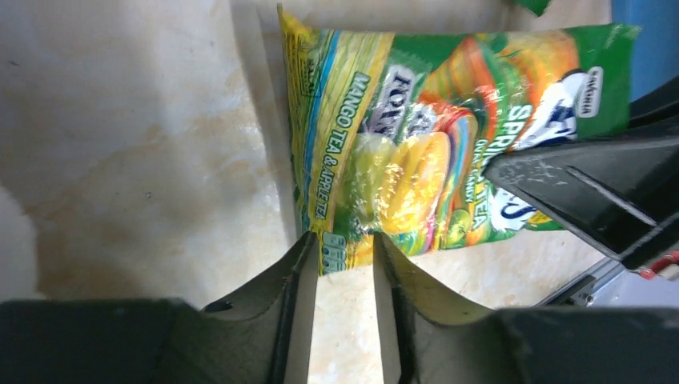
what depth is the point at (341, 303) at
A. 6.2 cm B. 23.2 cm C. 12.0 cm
B
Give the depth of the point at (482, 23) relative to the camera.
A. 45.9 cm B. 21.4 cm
B
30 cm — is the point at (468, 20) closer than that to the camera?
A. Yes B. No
A
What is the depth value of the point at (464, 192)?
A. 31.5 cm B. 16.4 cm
B
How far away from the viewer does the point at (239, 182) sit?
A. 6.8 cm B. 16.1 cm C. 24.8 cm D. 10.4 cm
B
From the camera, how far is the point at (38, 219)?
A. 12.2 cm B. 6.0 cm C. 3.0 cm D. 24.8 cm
A
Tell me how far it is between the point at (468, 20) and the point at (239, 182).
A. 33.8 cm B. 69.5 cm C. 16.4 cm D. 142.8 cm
C
